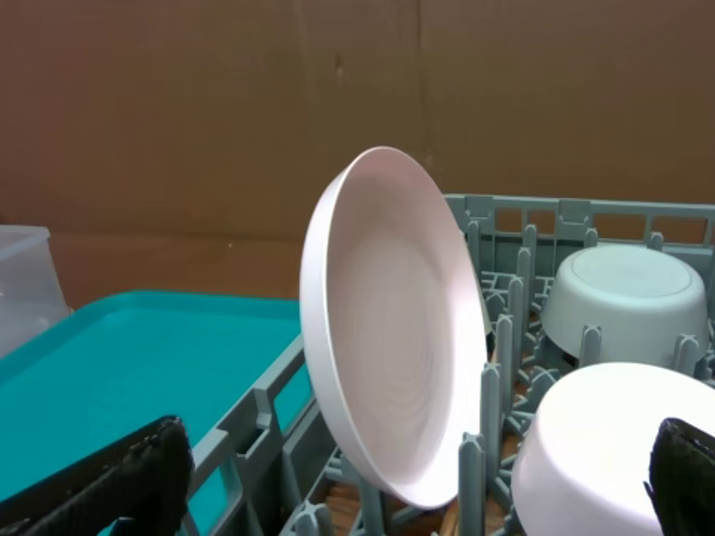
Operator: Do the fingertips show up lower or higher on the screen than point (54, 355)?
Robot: lower
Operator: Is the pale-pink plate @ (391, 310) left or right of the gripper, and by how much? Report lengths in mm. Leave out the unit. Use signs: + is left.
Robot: +17
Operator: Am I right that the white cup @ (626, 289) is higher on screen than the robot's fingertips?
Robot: yes
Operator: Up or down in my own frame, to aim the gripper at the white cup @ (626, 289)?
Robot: down
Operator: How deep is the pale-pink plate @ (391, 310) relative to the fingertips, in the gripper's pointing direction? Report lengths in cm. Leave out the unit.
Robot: 16.4
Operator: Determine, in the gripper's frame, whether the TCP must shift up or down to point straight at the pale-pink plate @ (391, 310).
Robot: down
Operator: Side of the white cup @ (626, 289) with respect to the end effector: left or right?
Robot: right
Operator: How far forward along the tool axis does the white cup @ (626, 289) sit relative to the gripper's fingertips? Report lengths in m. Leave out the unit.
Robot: 0.214
